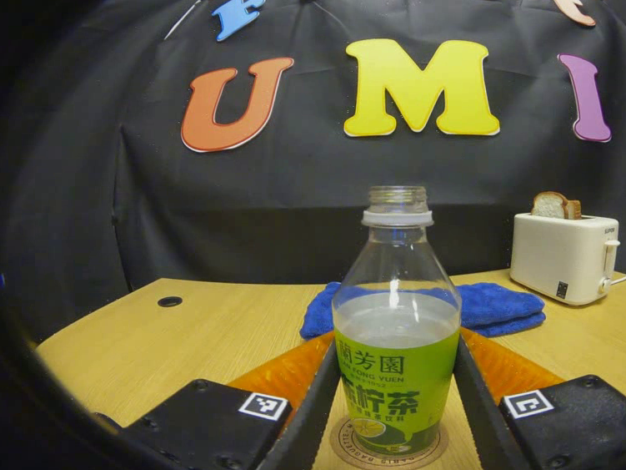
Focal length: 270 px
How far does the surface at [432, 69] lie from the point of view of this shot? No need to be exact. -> ~43 centimetres
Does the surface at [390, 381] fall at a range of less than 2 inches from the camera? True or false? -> false
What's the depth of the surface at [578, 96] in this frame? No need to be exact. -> ~32 centimetres
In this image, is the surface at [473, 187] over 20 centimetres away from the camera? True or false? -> true
